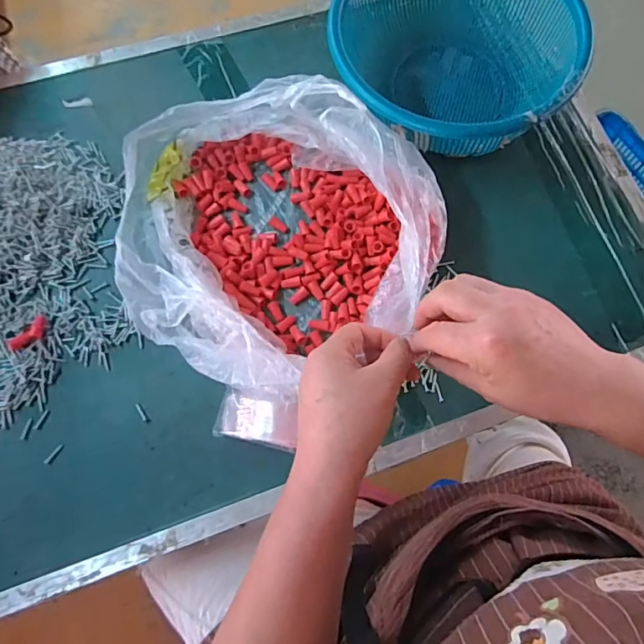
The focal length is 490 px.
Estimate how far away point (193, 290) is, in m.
0.466
